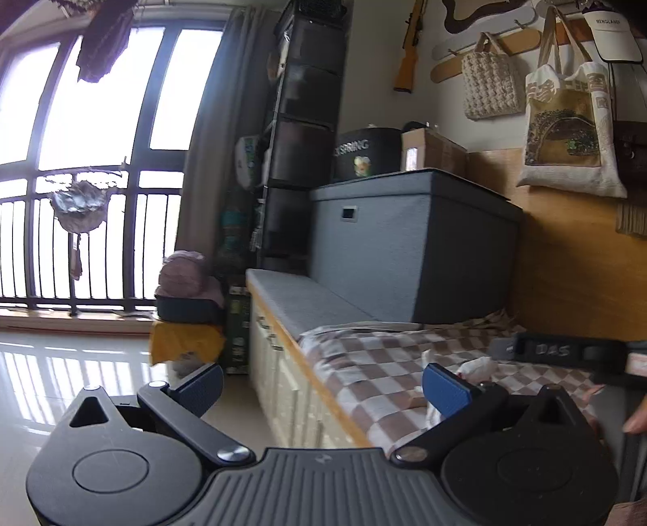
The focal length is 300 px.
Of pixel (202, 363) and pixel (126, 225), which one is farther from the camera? Pixel (126, 225)
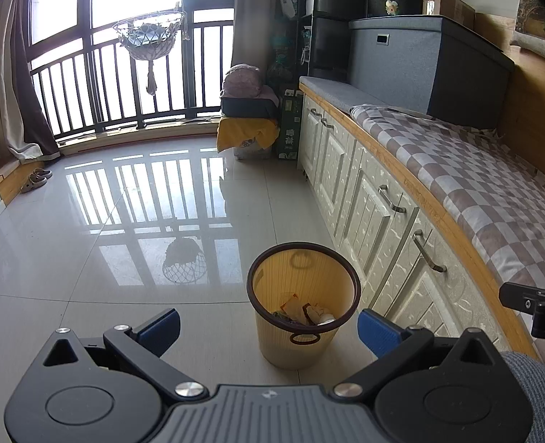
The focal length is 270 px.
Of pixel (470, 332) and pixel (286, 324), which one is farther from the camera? Pixel (286, 324)
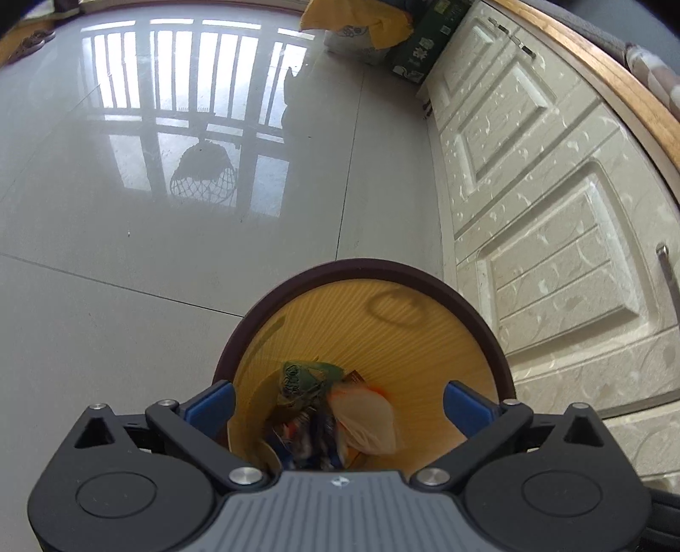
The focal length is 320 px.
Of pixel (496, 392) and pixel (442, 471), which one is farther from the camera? Pixel (496, 392)
